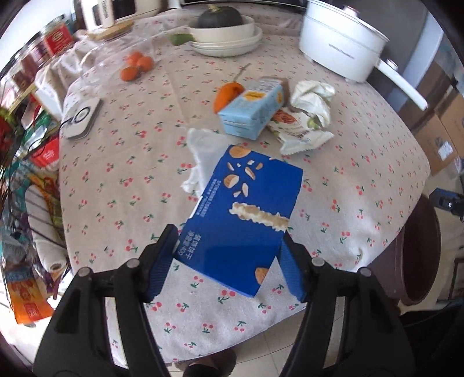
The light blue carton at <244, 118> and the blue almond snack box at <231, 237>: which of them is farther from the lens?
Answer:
The light blue carton
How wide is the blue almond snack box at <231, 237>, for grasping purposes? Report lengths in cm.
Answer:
5 cm
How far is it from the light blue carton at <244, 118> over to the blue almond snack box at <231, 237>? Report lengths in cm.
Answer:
14 cm
